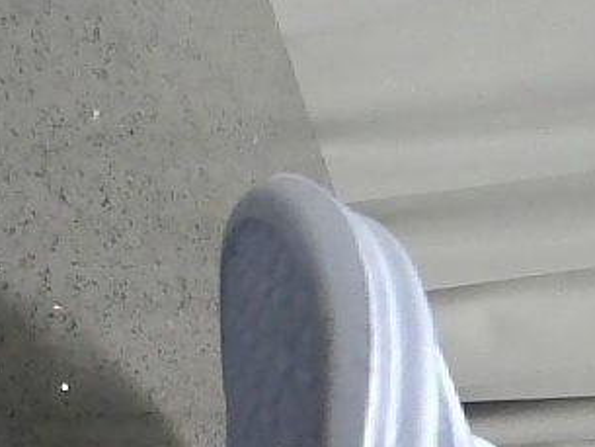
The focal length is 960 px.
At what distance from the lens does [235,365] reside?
14.4 centimetres

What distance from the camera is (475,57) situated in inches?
26.25

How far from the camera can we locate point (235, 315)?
0.473 feet

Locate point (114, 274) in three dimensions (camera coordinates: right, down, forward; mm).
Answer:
(-72, 20, 384)

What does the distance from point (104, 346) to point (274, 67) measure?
11.67 inches

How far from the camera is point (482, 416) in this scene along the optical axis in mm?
1048

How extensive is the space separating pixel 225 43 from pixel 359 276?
43.9cm

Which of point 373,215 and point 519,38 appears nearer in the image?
point 519,38

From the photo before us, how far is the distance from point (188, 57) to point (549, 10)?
0.905 ft

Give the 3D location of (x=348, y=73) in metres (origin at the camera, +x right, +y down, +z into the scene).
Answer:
(0.036, -0.107, 0.687)

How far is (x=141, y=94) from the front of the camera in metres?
0.424

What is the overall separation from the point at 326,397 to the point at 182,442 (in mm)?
346

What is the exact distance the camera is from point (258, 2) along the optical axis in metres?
0.600

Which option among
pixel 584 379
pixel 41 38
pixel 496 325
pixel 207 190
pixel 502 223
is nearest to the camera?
pixel 41 38

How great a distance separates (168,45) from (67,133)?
0.371 feet

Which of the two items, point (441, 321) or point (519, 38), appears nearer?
point (519, 38)

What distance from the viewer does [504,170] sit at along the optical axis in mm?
695

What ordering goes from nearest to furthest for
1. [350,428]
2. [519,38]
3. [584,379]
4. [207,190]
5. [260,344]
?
[350,428] < [260,344] < [207,190] < [519,38] < [584,379]

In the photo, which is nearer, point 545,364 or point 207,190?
point 207,190

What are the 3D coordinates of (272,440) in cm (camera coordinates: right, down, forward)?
(-0.3, 3.0, 13.1)

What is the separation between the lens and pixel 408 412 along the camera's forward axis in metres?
0.101

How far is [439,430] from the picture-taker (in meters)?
0.104

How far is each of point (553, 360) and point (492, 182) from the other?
0.264m
